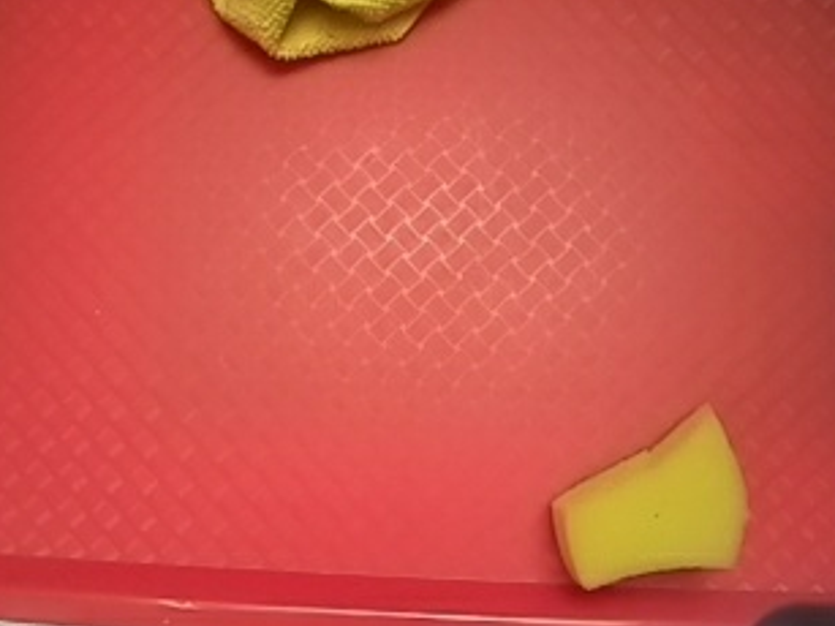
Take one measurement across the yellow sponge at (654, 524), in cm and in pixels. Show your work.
True span ≈ 6.1 cm
Edges: (572, 575), (741, 471)
Span in the image = sqrt((741 - 572)^2 + (575 - 471)^2) = 198 px
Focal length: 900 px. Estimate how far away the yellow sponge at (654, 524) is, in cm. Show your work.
Depth = focal length * true span / span in the image = 900 * 6.1 / 198 = 27.7 cm
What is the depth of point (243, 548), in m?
0.284
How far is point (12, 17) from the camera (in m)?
0.304
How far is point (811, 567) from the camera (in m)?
0.278
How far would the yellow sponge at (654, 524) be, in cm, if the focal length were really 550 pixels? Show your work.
Depth = focal length * true span / span in the image = 550 * 6.1 / 198 = 16.9 cm
